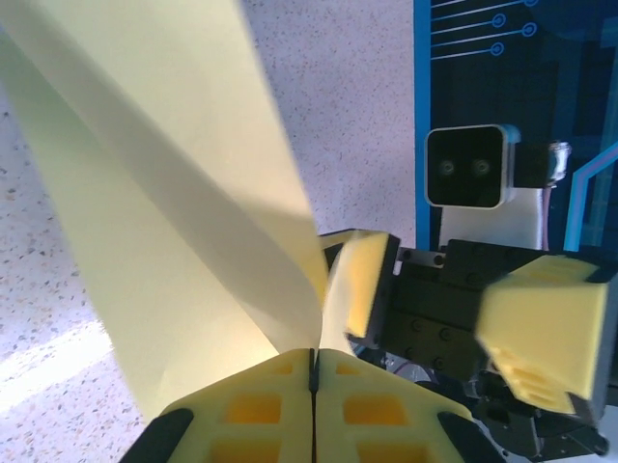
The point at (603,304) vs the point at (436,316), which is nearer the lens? point at (603,304)
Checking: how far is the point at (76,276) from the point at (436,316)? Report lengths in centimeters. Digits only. 20.1
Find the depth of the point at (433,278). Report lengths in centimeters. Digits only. 20.1
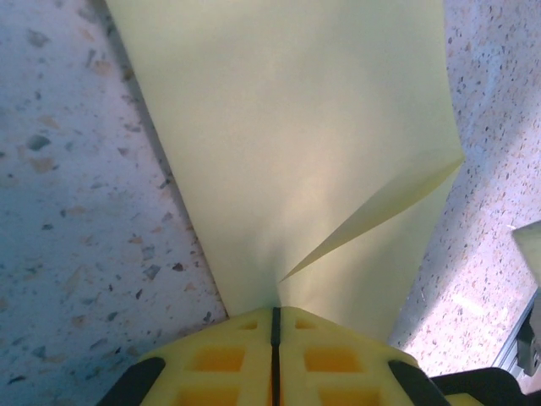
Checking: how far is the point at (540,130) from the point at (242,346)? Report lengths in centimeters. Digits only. 21.1
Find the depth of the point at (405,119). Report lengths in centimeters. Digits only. 10.6
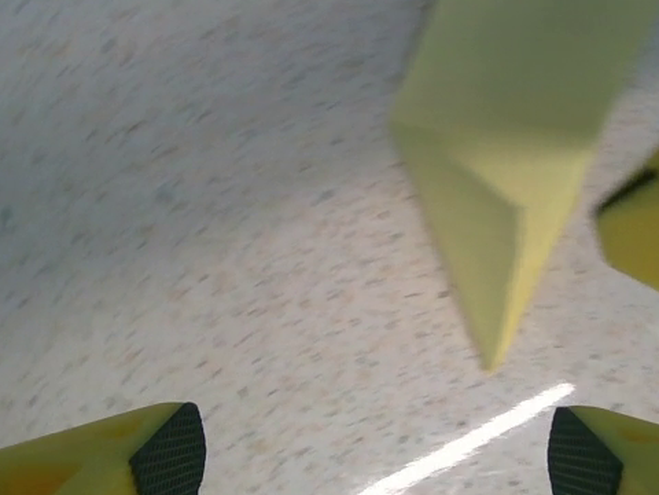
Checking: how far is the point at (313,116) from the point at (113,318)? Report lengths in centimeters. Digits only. 12.8
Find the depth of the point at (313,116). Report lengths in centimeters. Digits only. 25.7
